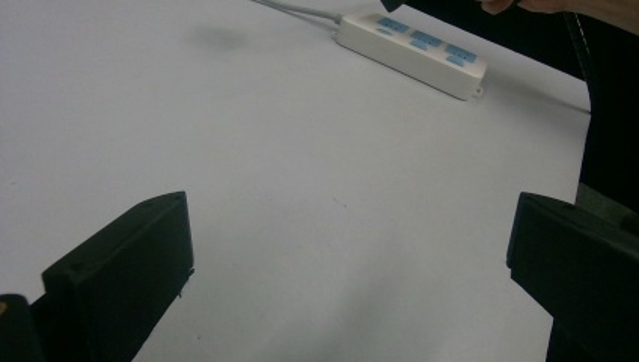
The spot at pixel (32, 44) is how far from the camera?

254 millimetres.

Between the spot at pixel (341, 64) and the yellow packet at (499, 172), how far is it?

No yellow packet in view.

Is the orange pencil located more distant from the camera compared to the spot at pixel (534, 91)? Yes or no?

Not visible.

